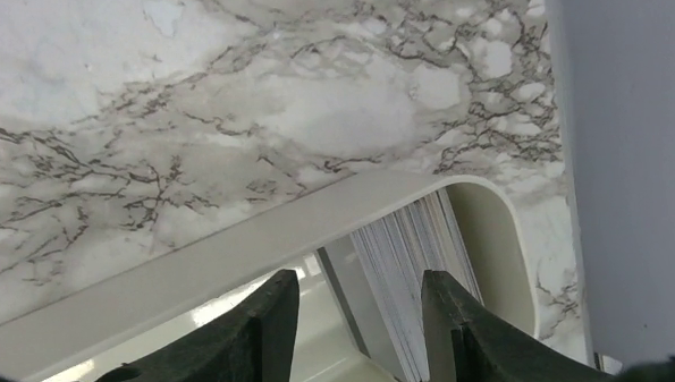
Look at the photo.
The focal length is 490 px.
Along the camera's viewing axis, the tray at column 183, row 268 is 8 in out.
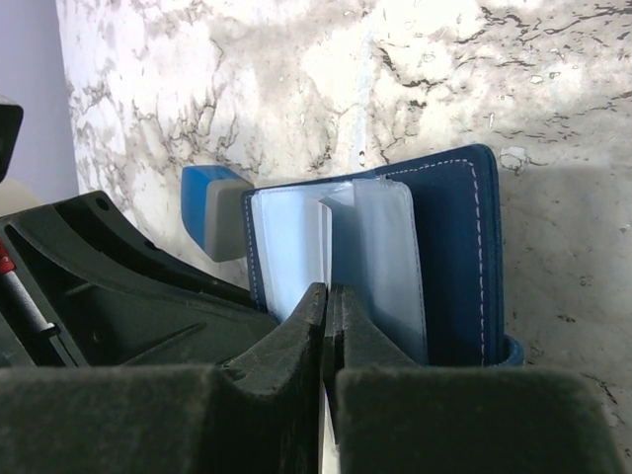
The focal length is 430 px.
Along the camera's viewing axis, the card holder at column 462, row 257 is 5 in out.
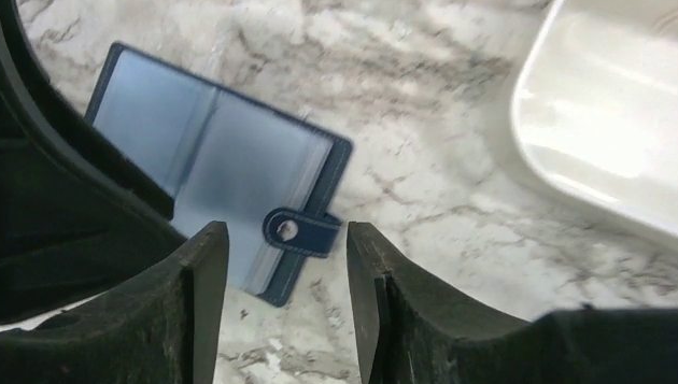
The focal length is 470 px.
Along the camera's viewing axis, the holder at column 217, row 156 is 10 in out.
